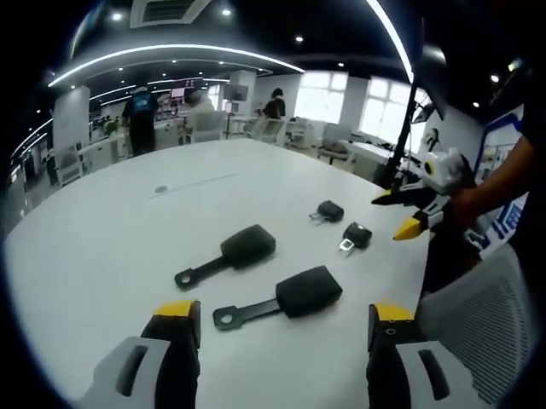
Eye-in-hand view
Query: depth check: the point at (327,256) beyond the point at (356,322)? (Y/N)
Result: Y.
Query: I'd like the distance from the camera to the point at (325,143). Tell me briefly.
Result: Roughly 346.6 centimeters from the viewpoint.
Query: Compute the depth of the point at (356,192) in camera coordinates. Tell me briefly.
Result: Estimated at 56.4 centimeters.
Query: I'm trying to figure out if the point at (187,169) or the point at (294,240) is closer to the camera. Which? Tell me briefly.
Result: Closer: the point at (294,240)
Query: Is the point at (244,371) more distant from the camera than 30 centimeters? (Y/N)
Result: N.
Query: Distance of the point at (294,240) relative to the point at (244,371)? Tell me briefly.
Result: ~22.8 centimeters
